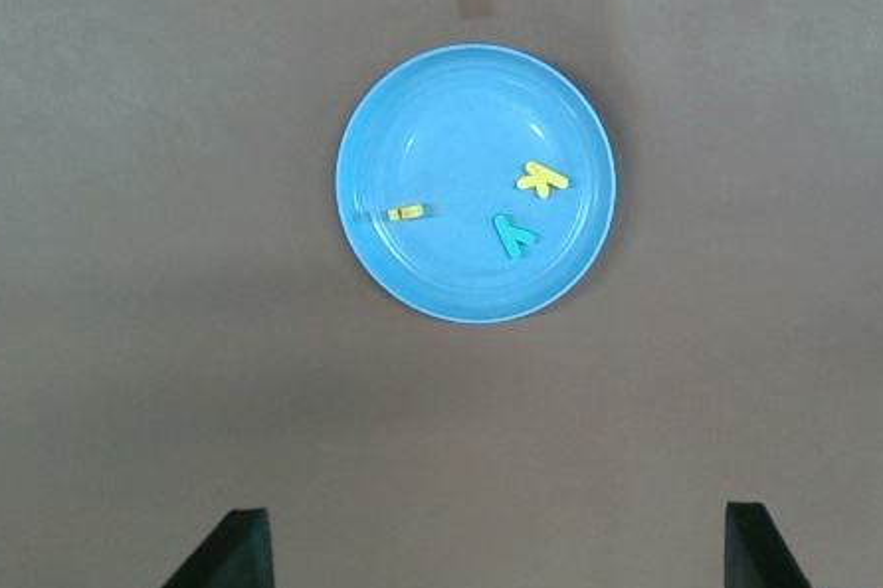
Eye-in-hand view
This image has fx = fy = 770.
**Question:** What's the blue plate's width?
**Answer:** Approx. 0.198 m.

